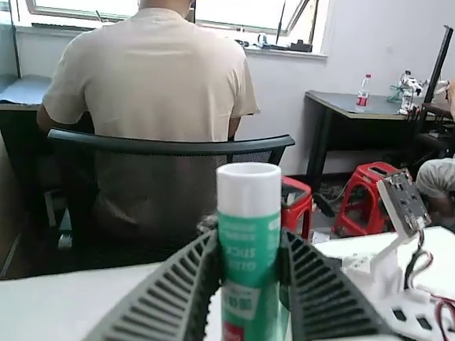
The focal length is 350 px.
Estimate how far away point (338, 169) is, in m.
2.532
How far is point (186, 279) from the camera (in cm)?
10.0
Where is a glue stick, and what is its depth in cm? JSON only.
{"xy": [249, 217], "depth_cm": 10.7}
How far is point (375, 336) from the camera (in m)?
0.075
